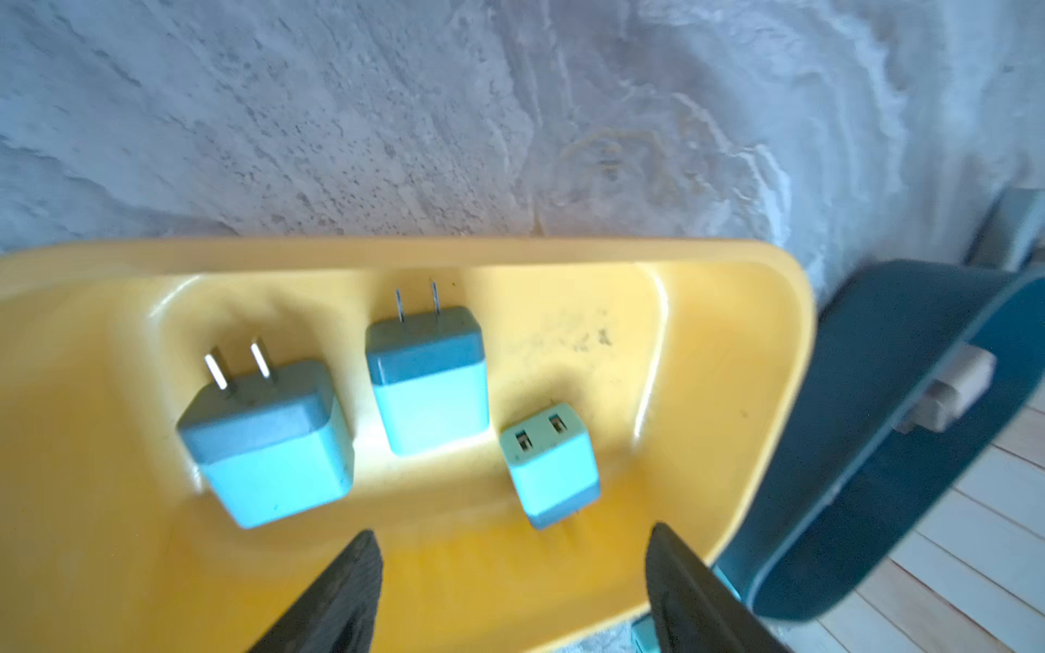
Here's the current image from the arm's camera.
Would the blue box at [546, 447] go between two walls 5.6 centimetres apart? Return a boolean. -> True
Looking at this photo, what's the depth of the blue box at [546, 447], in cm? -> 16.7 centimetres
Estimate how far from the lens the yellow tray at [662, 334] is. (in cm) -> 19.1 centimetres
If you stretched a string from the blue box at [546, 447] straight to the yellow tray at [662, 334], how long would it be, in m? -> 0.083 metres
